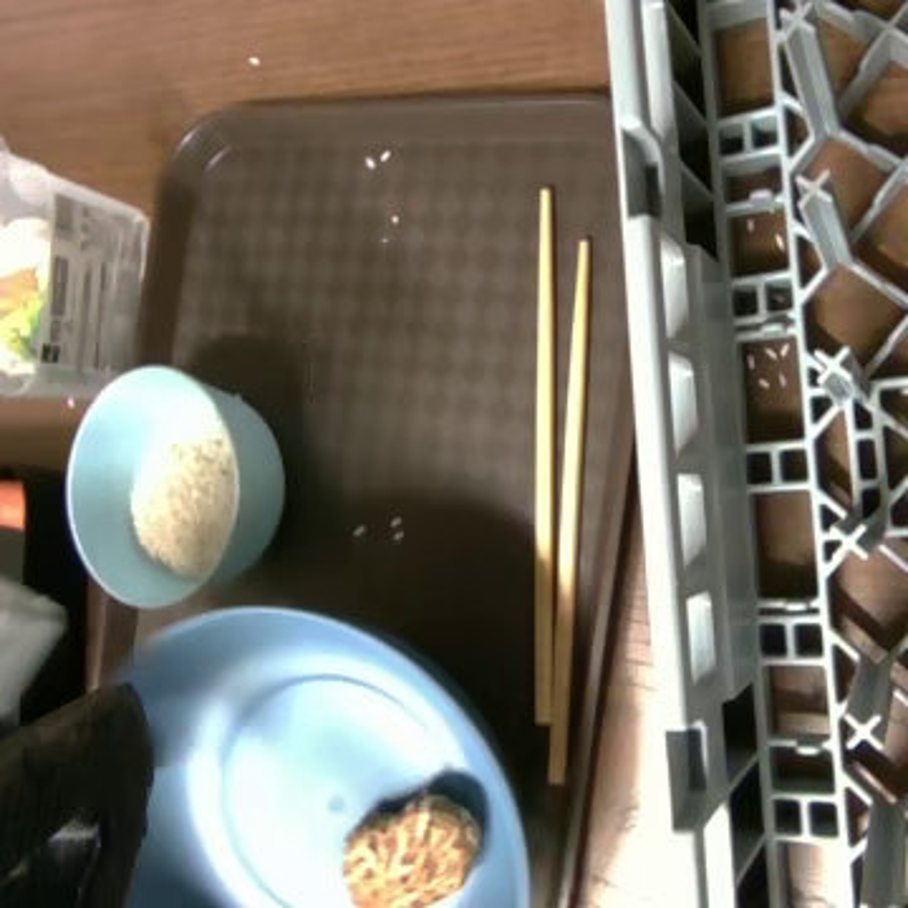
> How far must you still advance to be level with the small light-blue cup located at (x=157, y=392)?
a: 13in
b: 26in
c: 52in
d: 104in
a
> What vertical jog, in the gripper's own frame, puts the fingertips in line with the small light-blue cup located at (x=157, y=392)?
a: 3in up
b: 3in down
b
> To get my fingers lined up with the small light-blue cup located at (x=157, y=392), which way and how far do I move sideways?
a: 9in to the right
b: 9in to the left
b
